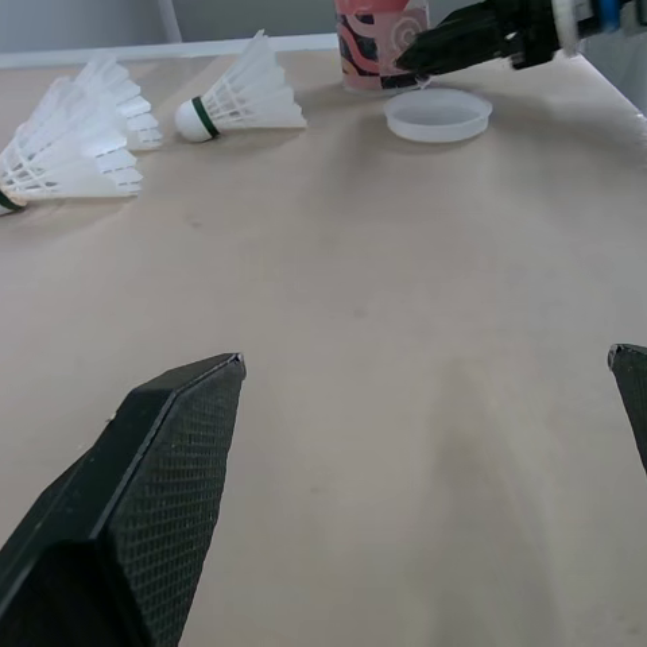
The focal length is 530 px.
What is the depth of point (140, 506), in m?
0.061
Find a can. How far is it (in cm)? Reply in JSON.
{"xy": [376, 30], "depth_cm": 38.6}
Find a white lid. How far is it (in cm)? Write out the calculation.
Position in the image: (437, 115)
Edges: (387, 115), (488, 115)
Size in the image = 488 - 387 = 101 px
Real size ≈ 6.9 cm
Distance = focal length × real size / size in the image = 530 × 6.9 / 101 = 36.2 cm
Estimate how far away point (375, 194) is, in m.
0.288
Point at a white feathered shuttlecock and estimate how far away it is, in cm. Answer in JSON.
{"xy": [104, 80], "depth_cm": 30.0}
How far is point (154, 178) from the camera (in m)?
0.315
